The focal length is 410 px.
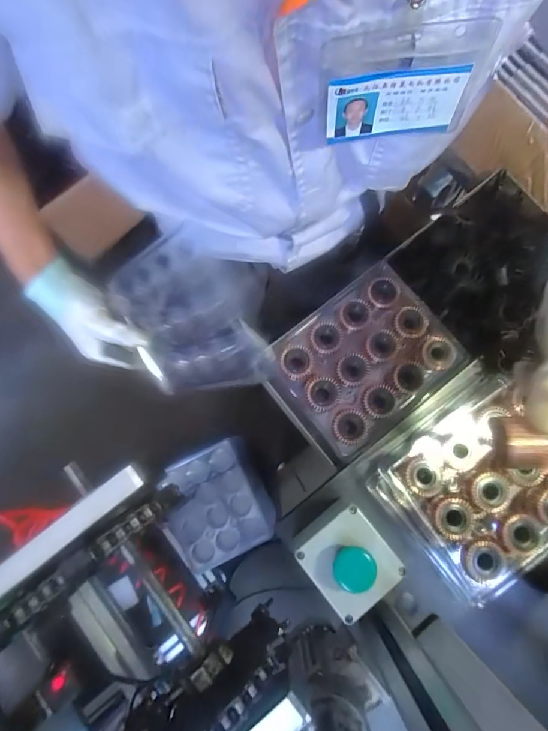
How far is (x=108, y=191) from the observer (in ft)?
2.586

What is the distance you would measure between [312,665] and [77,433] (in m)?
1.214

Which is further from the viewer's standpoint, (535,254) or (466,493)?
(535,254)

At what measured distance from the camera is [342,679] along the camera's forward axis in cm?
52.5

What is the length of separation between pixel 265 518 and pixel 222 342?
0.423 metres

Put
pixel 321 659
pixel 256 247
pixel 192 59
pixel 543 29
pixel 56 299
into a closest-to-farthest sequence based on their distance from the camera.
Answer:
pixel 192 59, pixel 543 29, pixel 56 299, pixel 256 247, pixel 321 659

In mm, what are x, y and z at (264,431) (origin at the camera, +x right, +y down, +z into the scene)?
(-34, 245, 1523)

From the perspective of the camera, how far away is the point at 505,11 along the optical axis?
231mm

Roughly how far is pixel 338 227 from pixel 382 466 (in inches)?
11.21

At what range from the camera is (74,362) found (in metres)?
1.497

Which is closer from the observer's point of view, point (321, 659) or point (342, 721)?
point (342, 721)

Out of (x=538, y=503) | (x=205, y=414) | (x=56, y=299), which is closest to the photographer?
(x=538, y=503)

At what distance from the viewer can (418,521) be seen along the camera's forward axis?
41.0 centimetres

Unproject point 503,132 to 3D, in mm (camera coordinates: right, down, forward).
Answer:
(305, -310, 549)

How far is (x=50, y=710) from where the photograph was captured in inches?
21.04

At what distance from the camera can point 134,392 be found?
1.595m

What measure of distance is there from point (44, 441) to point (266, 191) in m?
1.379

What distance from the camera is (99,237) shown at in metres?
0.793

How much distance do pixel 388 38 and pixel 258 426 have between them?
1.385 metres

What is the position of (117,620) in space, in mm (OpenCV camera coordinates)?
(-225, 367, 593)

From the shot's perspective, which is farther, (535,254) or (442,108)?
(535,254)

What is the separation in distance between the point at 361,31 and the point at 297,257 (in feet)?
0.974

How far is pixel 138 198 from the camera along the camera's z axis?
0.392m
